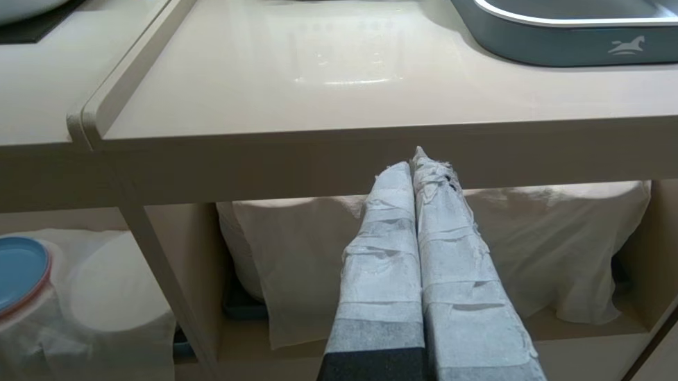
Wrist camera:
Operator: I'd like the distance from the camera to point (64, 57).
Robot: 63.0 centimeters
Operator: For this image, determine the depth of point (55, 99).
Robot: 54.3 centimeters
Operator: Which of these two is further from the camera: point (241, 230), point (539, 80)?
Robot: Point (241, 230)
